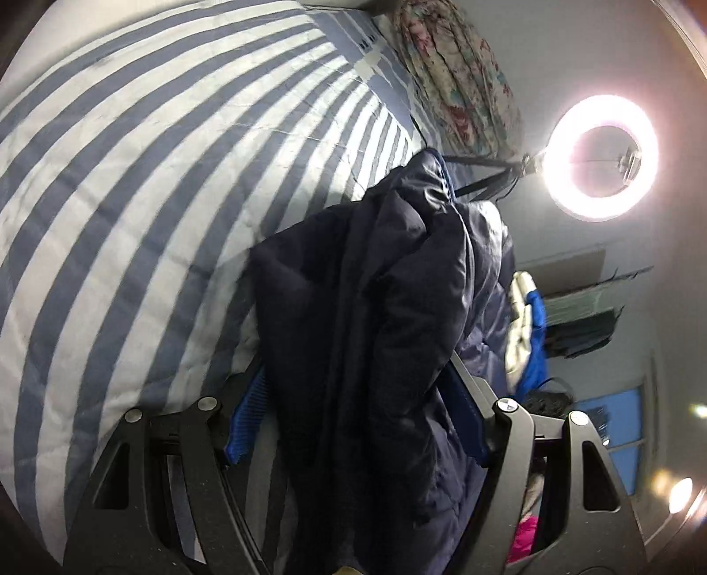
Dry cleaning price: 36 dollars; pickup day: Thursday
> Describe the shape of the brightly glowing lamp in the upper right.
The lamp is shaped like a ring with an open center.
> What's the depth to the blue-and-cream garment at (528, 327) in centimeters? Answer in a sentence.
The blue-and-cream garment at (528, 327) is at a depth of 49.2cm.
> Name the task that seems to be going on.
Folding or handling a garment
> Of the spot at pixel (215, 117) and the blue-and-white striped bed at (132, 186), which has the smaller depth? Answer in a sentence.
Looking at the spot at pixel (215, 117) and the blue-and-white striped bed at (132, 186), the camera sits closer to the blue-and-white striped bed at (132, 186).
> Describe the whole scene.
A two-fingered black gripper is positioned around a dark navy padded garment lying on a striped bed. A floral bundle sits at the far end of the bed, and a bright lamp stands nearby. More clothes and a window are visible on the right side of the room.
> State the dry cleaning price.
36 dollars
> How much distance separates the camera from the spot at pixel (494, 405) in centimeters? Answer in a sentence.
Looking through the camera, the spot at pixel (494, 405) is about 7.6cm away.
> How distant is the spot at pixel (509, 426) from the floral pillow at (455, 74) in centimeters? Answer in a sentence.
From the floral pillow at (455, 74) to the spot at pixel (509, 426) it is 94.1cm.
